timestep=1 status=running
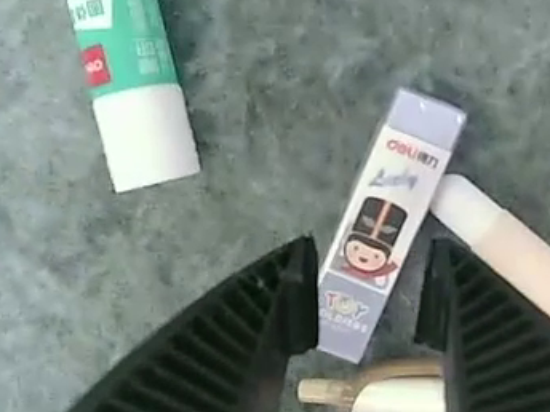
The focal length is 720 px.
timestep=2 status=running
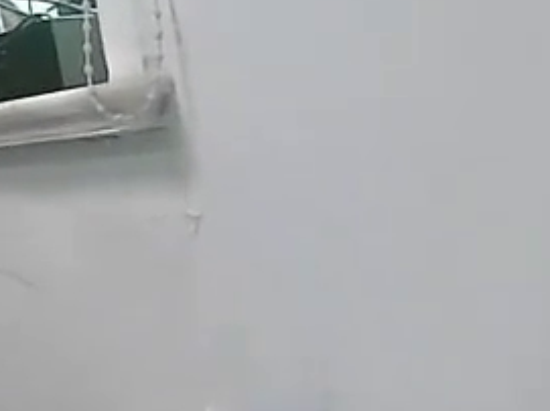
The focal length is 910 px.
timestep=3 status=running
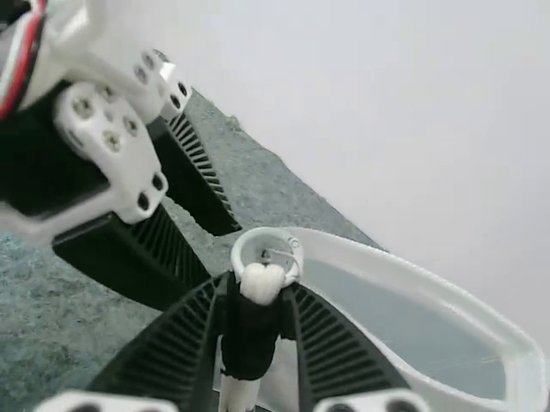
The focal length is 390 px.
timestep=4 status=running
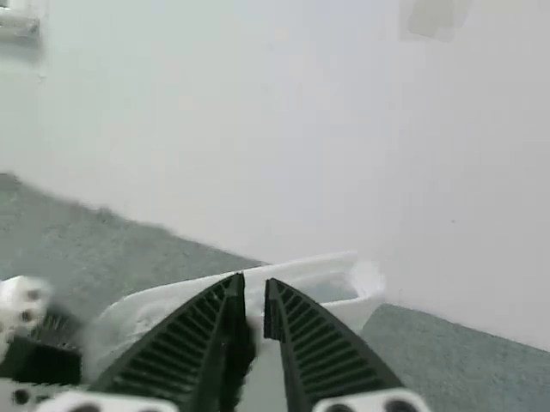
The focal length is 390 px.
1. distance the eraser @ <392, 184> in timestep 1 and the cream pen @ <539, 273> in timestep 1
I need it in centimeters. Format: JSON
{"value_cm": 3.8}
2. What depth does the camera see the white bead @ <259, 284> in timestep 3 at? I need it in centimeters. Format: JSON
{"value_cm": 12.0}
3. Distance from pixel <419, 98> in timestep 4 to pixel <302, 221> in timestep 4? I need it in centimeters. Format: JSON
{"value_cm": 22.0}
